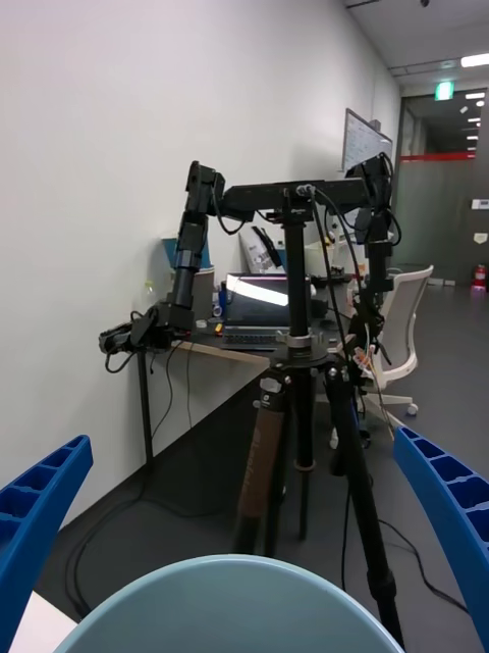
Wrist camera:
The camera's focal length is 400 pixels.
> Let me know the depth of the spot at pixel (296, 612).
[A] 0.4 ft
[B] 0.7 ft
B
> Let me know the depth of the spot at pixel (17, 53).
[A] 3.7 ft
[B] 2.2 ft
A
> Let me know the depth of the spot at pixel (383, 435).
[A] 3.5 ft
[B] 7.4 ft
B
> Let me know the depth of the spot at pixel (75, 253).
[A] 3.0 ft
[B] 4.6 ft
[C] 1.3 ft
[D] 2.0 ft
B
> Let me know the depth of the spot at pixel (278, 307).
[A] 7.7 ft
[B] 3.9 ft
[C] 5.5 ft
C
